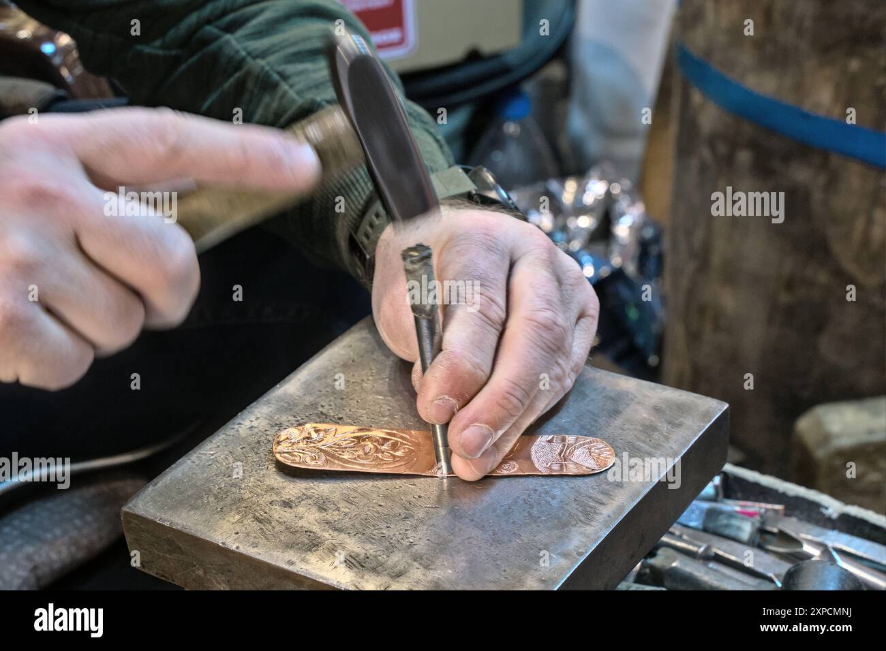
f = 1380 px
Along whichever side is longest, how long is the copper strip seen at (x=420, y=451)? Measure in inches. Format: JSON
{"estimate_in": 6.0}

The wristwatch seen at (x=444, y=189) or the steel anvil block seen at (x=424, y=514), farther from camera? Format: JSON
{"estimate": "wristwatch"}

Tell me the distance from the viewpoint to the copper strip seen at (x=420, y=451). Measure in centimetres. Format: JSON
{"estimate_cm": 61.7}

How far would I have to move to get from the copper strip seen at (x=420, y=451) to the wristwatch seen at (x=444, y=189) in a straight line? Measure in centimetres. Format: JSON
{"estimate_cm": 15.2}

